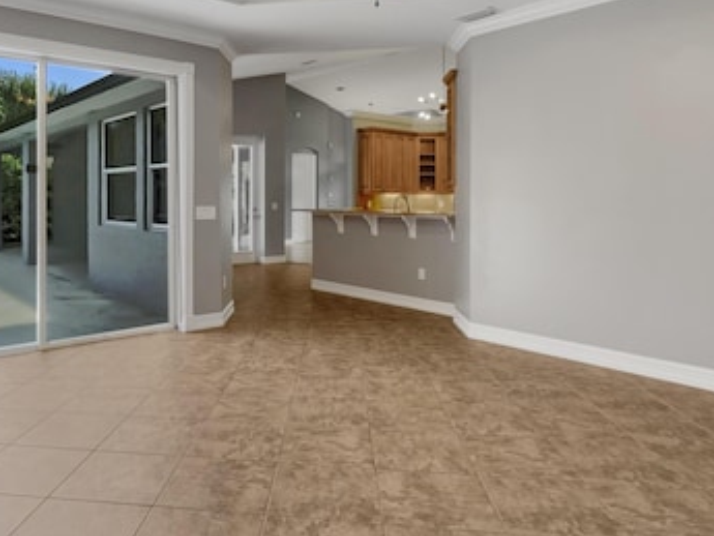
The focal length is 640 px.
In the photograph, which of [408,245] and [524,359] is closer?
[524,359]

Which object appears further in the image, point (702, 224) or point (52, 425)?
point (702, 224)

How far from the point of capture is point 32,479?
2.52m

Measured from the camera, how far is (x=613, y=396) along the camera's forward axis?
4.19m

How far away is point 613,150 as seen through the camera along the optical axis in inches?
192

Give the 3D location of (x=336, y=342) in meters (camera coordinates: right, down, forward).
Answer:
(-0.20, 0.63, 5.45)

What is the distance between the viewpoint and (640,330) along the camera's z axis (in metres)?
4.78

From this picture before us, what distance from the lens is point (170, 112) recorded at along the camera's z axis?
5.55 meters

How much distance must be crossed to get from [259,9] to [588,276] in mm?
3213

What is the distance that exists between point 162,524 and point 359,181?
10.1 m

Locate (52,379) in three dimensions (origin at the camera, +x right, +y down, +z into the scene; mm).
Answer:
(-2020, 740, 3994)

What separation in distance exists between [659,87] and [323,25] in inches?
103

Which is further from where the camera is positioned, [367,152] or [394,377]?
[367,152]

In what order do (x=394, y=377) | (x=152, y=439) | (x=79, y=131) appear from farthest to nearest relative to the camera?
(x=79, y=131) → (x=394, y=377) → (x=152, y=439)

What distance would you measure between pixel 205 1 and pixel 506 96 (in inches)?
99.8

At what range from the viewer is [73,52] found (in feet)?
15.6

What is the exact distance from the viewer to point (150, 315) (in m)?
6.01

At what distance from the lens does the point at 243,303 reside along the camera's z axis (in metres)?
7.37

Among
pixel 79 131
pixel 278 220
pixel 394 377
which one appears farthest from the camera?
pixel 278 220

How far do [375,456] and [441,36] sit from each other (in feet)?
14.1

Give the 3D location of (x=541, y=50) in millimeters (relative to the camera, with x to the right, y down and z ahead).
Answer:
(1390, -1690, 5252)

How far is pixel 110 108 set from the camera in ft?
19.8

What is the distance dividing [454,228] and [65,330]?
3.87m
